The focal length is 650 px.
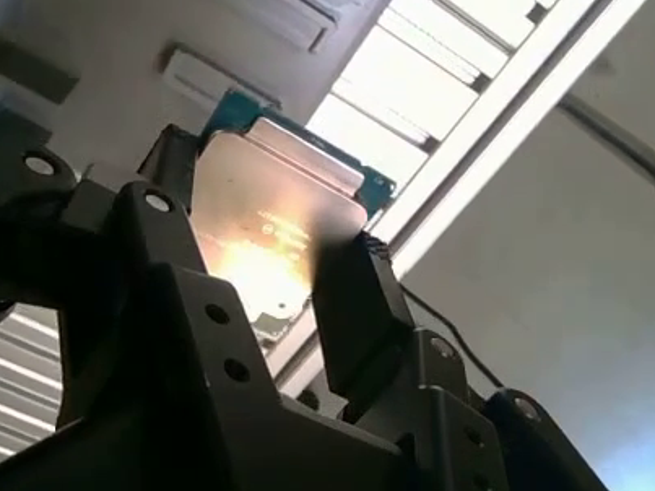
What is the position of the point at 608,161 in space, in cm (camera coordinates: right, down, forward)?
(54.6, -16.5, 132.3)

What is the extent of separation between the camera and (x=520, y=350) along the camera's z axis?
157.5cm

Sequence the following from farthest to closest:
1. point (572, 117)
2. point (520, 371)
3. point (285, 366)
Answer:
1. point (520, 371)
2. point (572, 117)
3. point (285, 366)

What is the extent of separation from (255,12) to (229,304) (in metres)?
0.229

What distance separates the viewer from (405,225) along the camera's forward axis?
37.6 centimetres

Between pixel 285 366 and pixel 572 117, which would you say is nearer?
pixel 285 366

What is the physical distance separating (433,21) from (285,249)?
0.210m

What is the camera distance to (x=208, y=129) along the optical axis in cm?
13.5

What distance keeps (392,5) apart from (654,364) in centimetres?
158.8

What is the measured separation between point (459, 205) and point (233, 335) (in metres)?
0.299

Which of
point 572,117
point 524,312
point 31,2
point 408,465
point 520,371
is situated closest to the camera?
point 408,465

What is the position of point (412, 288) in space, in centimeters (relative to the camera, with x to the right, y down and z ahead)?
(18.2, 9.4, 144.5)

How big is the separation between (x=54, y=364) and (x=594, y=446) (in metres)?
1.710

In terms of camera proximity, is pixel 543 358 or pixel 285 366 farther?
pixel 543 358

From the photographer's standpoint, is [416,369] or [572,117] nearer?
[416,369]

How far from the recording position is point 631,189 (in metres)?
1.362

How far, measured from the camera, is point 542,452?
0.355 feet

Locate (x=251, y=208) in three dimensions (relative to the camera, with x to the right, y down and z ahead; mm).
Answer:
(-17, -8, 138)

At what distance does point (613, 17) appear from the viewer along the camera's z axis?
0.321 metres

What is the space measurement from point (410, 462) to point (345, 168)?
0.070 meters

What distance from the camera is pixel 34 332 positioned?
0.382 metres

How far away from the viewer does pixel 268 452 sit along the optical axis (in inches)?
2.72

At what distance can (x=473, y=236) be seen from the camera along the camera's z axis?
1.382 meters
